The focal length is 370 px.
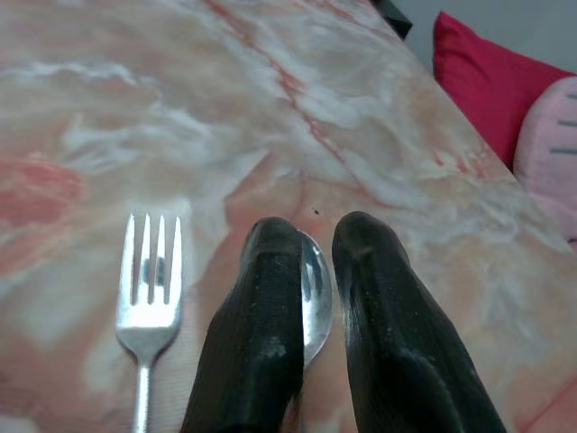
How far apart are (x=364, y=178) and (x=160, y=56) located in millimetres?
174

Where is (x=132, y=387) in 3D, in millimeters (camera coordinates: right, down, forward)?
(-54, 59, 124)

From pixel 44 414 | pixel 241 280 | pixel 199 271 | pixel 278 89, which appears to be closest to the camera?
pixel 241 280

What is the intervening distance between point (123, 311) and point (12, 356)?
35 millimetres

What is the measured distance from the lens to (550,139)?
0.696 meters

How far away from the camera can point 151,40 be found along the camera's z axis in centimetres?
27.6

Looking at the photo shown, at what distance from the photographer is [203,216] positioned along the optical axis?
18.1 cm

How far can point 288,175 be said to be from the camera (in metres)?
0.221

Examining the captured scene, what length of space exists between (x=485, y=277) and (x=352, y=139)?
0.427 feet

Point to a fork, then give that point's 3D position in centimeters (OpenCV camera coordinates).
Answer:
[148,288], at (-5.8, 2.9, 14.6)

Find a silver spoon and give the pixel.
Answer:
(316, 290)

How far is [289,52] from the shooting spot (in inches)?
13.16

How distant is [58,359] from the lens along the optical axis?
12.3cm

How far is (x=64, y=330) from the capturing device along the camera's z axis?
5.08 inches

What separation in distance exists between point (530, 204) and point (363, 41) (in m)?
0.253

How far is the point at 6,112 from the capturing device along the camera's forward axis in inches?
7.36

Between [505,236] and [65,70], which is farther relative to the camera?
[505,236]

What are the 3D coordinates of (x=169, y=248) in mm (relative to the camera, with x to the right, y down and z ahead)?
(-55, 15, 162)

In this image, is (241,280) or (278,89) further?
(278,89)
